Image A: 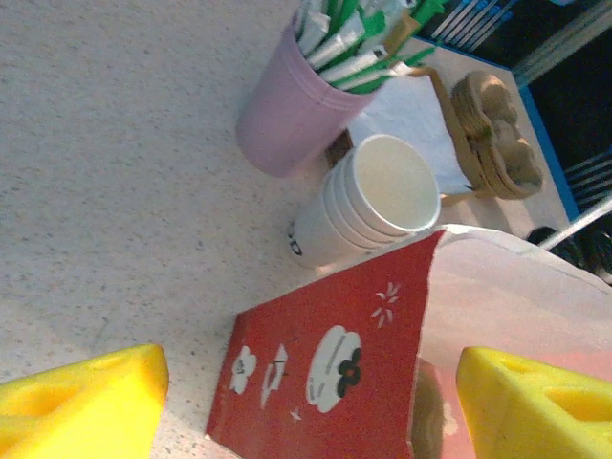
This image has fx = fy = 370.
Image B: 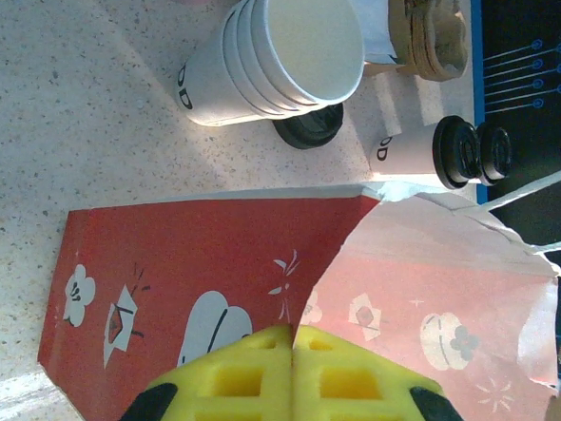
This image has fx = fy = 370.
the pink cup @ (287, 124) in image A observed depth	36.4 cm
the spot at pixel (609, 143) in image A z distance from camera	71.9 cm
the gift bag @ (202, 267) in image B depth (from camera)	12.9 cm
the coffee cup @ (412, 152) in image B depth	45.2 cm
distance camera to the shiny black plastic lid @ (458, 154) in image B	42.2 cm
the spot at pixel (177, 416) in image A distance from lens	31.3 cm
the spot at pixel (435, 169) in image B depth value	42.7 cm
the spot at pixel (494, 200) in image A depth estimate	62.9 cm
